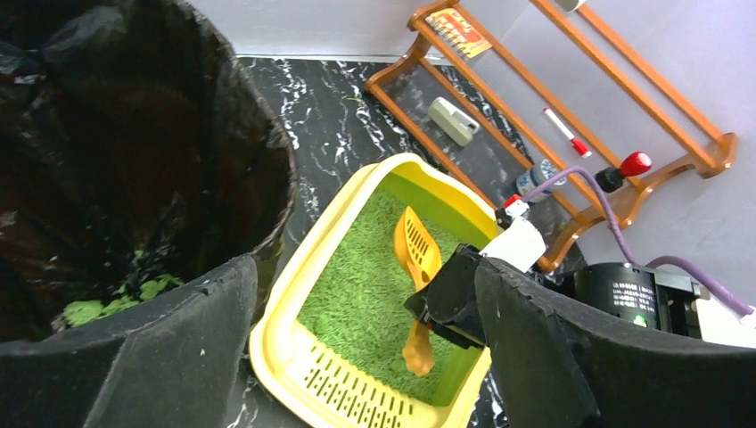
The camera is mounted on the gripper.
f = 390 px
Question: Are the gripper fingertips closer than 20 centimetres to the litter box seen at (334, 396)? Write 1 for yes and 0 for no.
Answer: 0

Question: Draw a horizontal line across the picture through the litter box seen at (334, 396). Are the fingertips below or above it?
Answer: above

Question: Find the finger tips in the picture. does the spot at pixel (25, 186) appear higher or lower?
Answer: higher

